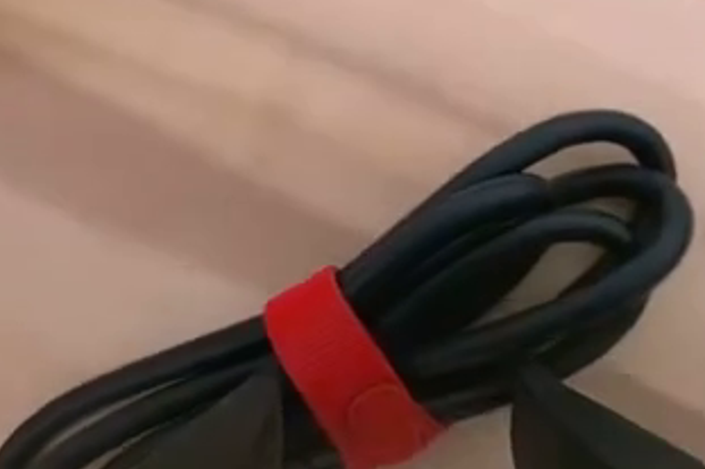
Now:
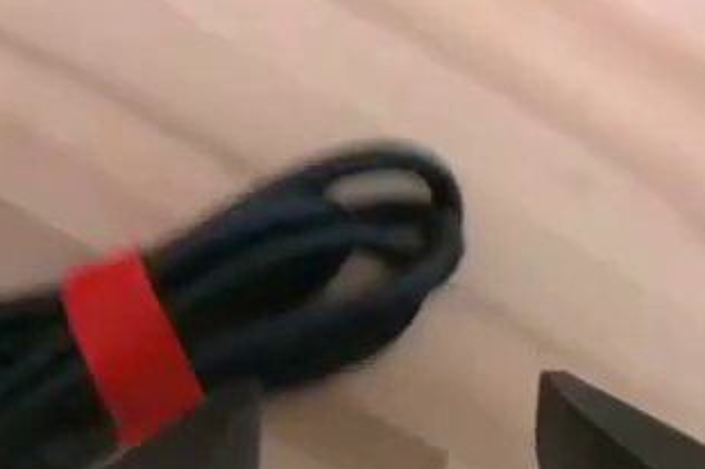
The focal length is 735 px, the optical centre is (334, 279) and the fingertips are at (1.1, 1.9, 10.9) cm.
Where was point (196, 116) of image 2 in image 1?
[453, 84]
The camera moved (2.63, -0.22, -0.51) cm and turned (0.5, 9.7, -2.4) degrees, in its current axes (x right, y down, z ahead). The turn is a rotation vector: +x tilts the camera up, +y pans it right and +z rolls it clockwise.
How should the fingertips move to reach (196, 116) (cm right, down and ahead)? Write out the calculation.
In image 1: (453, 84)
Lens distortion: small
Corrected for the turn = (453, 84) rotated by (-0.5, -9.7, 2.4) degrees = (335, 96)
Disparity in x = 335 - 196 = 139 px
Pixels from centre = 335 - 334 = 1 px
Depth = (focal length * move right - pixels from centre * move ahead) / disparity = (735 * 2.63 - 1 * (-0.51)) / 139 = (1933.05 - (-0.51)) / 139 = 1933.56 / 139 = 13.9 cm
Right of the camera = (x - centre x) * depth / focal length = (196 - 334) * 13.9 / 735 = -2.6 cm
Down from the camera = (y - centre y) * depth / focal length = (116 - 279) * 13.9 / 735 = -3.1 cm
From the fingertips = (right, down, depth) - fingertips = (-2.6, -3.1, 13.9) - (1.1, 1.9, 10.9) = (-3.7, -5.0, 3.0) cm
Between the fingers? no
